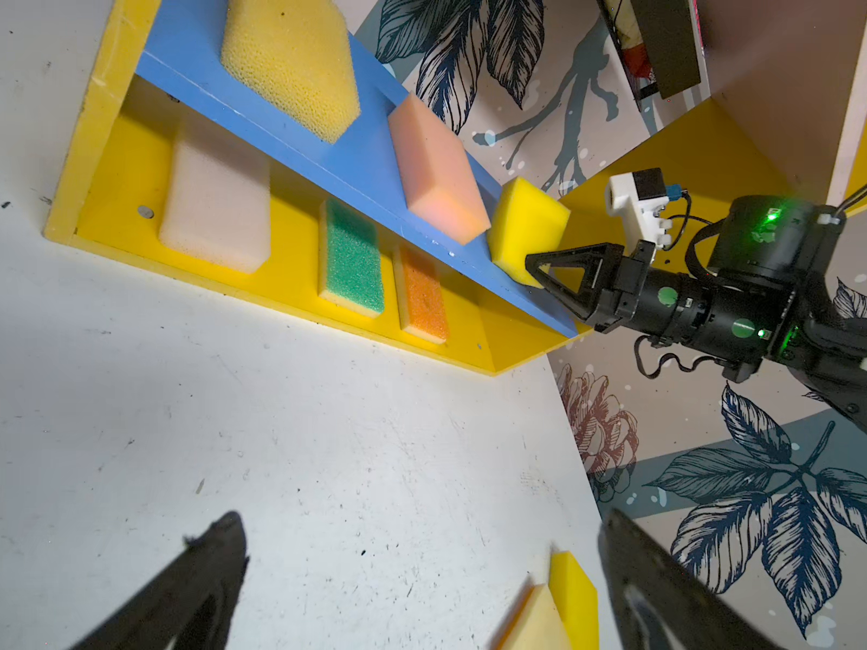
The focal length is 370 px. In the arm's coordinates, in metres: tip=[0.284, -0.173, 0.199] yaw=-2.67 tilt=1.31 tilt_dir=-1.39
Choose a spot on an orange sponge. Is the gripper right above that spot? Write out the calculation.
Orange sponge: at (442, 195)
Going straight down, the gripper lands at: (151, 599)
Gap right in the image ≈ 0.042 m
Gap up in the image ≈ 0.213 m
Image right, in the arm's axes = (cos(yaw), sin(yaw)) = (cos(-2.67), sin(-2.67)) = (-0.891, -0.454)
Image up, in the arm's axes = (-sin(yaw), cos(yaw)) = (0.454, -0.891)
Move = gap right × image right + gap up × image up = 0.042 × (-0.891, -0.454) + 0.213 × (0.454, -0.891) = (0.059, -0.209) m
New position = tip + move = (0.284, -0.173) + (0.059, -0.209) = (0.343, -0.382) m
Length of the move = √(0.059² + (-0.209)²) = 0.217 m
Lined up (within 0.02 m)? 0.217 ≥ 0.02, so no
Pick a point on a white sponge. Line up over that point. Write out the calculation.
White sponge: at (214, 226)
Going straight down, the gripper lands at: (151, 599)
Gap right in the image ≈ -0.060 m (measured in the arm's xy plane; from this camera angle, the point appears right of the landing spot)
Gap up in the image ≈ 0.201 m
Image right, in the arm's axes = (cos(yaw), sin(yaw)) = (cos(-2.67), sin(-2.67)) = (-0.891, -0.454)
Image up, in the arm's axes = (-sin(yaw), cos(yaw)) = (0.454, -0.891)
Move = gap right × image right + gap up × image up = -0.060 × (-0.891, -0.454) + 0.201 × (0.454, -0.891) = (0.145, -0.152) m
New position = tip + move = (0.284, -0.173) + (0.145, -0.152) = (0.429, -0.325) m
Length of the move = √(0.145² + (-0.152)²) = 0.210 m
Already lined up (within 0.02 m)? 0.210 ≥ 0.02, so no
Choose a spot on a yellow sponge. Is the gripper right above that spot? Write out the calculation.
Yellow sponge: at (287, 46)
Going straight down, the gripper lands at: (151, 599)
Gap right in the image ≈ -0.081 m (measured in the arm's xy plane; from this camera angle, the point appears right of the landing spot)
Gap up in the image ≈ 0.201 m
Image right, in the arm's axes = (cos(yaw), sin(yaw)) = (cos(-2.67), sin(-2.67)) = (-0.891, -0.454)
Image up, in the arm's axes = (-sin(yaw), cos(yaw)) = (0.454, -0.891)
Move = gap right × image right + gap up × image up = -0.081 × (-0.891, -0.454) + 0.201 × (0.454, -0.891) = (0.163, -0.142) m
New position = tip + move = (0.284, -0.173) + (0.163, -0.142) = (0.447, -0.315) m
Length of the move = √(0.163² + (-0.142)²) = 0.216 m
Lined up (within 0.02 m)? 0.216 ≥ 0.02, so no
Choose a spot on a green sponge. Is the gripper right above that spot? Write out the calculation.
Green sponge: at (348, 265)
Going straight down, the gripper lands at: (151, 599)
Gap right in the image ≈ 0.058 m
Gap up in the image ≈ 0.260 m
Image right, in the arm's axes = (cos(yaw), sin(yaw)) = (cos(-2.67), sin(-2.67)) = (-0.891, -0.454)
Image up, in the arm's axes = (-sin(yaw), cos(yaw)) = (0.454, -0.891)
Move = gap right × image right + gap up × image up = 0.058 × (-0.891, -0.454) + 0.260 × (0.454, -0.891) = (0.066, -0.258) m
New position = tip + move = (0.284, -0.173) + (0.066, -0.258) = (0.350, -0.431) m
Length of the move = √(0.066² + (-0.258)²) = 0.266 m
Lined up (within 0.02 m)? 0.266 ≥ 0.02, so no
